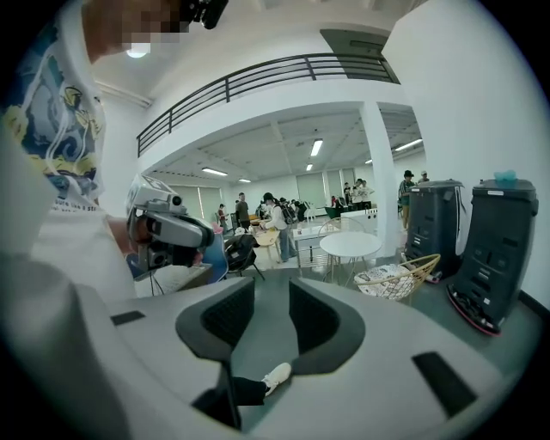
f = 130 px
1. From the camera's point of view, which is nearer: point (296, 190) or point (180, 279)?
Going with point (180, 279).
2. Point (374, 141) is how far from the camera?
Depth: 1.42m.
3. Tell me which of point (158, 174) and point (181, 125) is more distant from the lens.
It would be point (158, 174).
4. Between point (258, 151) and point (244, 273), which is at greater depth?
Point (258, 151), by depth.
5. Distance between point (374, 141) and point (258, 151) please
2.87m or so.
